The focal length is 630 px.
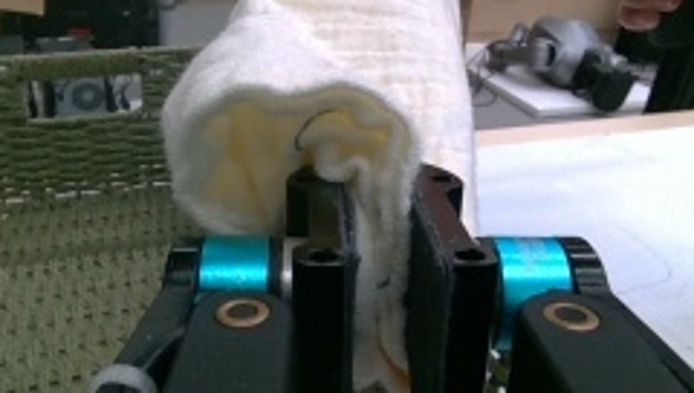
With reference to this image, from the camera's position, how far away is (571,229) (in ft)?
1.702

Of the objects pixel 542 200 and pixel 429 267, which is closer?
pixel 429 267

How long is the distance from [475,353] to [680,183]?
611mm

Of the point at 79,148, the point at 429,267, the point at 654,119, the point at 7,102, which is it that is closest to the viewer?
the point at 429,267

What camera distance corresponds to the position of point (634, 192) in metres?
0.586

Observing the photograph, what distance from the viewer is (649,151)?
0.673 m

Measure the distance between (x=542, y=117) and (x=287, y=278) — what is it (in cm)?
253.0

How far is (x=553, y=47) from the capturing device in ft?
8.785

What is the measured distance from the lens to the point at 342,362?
7.9 cm

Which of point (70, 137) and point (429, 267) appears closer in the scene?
point (429, 267)

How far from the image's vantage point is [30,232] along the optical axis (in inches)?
16.86

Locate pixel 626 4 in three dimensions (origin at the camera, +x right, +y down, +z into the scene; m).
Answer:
(0.139, -0.097, 0.321)

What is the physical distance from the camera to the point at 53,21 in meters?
2.552

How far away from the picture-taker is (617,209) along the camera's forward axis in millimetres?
554

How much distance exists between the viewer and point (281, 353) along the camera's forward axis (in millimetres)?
63

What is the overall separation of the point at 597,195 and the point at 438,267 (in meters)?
0.539

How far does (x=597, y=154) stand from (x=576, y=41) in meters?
2.241

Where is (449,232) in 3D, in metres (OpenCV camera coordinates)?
(0.013, 0.005, 0.084)

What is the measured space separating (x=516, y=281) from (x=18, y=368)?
1.057 ft

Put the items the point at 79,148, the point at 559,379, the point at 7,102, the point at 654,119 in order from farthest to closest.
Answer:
the point at 654,119
the point at 79,148
the point at 7,102
the point at 559,379

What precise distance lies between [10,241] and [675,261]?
0.485 meters

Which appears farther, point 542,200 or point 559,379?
point 542,200

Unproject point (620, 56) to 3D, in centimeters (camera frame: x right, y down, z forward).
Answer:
(117.1, -60.5, 275.9)
